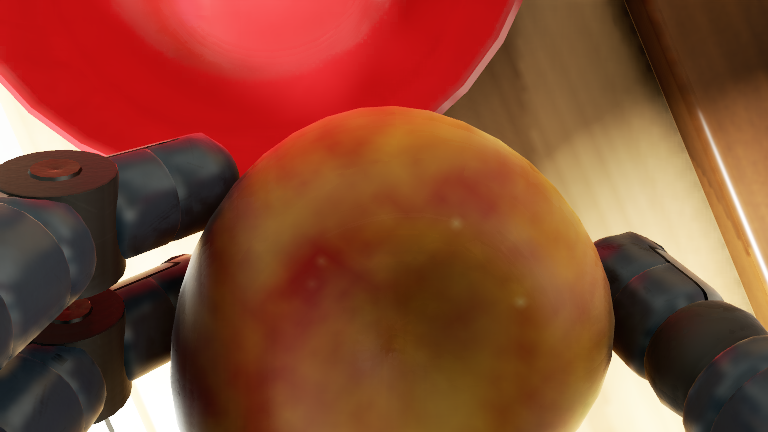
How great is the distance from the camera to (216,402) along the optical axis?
0.315 feet

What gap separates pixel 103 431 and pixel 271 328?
111.9cm

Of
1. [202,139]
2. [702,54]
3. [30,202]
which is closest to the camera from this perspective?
[30,202]

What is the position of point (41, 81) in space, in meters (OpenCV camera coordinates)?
(-0.086, -0.034, 0.181)

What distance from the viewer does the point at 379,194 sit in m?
0.094

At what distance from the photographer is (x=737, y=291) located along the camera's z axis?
241 millimetres

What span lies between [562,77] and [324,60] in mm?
78

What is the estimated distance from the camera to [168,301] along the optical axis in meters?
0.117

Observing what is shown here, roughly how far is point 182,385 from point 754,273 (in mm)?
191

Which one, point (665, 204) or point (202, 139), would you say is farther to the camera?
point (665, 204)

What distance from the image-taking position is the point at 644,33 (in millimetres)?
231

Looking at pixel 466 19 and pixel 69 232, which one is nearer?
pixel 69 232

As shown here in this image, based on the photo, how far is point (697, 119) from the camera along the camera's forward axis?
0.223 m

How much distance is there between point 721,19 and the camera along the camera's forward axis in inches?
8.70

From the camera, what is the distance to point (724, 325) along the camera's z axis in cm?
10.0

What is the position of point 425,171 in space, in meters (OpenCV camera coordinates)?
(0.005, -0.006, 0.094)

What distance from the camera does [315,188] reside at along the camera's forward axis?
0.097m

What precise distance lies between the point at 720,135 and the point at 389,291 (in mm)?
162

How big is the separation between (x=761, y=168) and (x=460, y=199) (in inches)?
6.61

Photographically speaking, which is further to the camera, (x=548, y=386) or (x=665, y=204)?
(x=665, y=204)

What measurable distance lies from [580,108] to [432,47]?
0.060 metres

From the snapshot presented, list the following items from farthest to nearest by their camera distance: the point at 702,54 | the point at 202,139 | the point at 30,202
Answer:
the point at 702,54, the point at 202,139, the point at 30,202

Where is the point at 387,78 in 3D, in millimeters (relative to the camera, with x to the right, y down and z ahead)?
(1, -40, 212)
